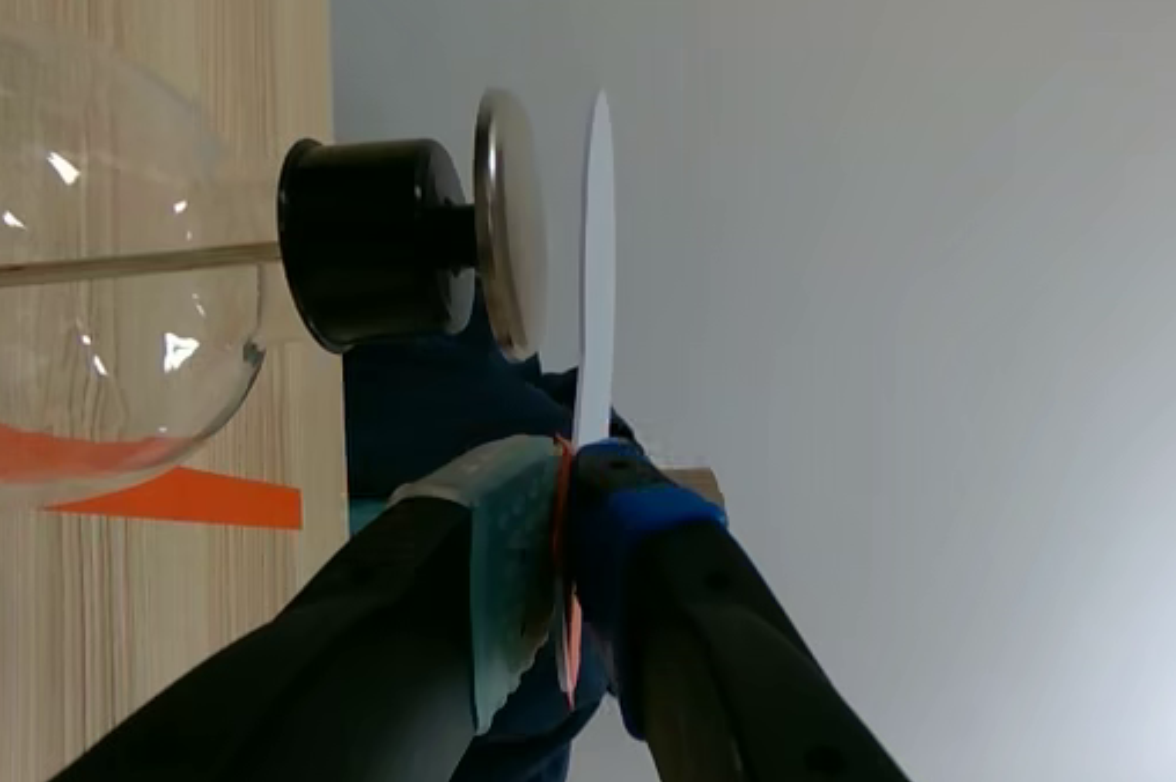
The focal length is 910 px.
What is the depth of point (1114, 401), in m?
1.110
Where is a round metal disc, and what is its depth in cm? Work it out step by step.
Position in the image: (505, 176)
Endpoints: (501, 90), (518, 360)
Size in the image = sqrt((518 - 501)^2 + (360 - 90)^2) = 271 px
Physical size: about 4.7 cm
Distance = focal length * physical size / size in the image = 910 * 4.7 / 271 = 15.8 cm
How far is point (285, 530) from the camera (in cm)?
40.7
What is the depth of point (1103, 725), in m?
1.512
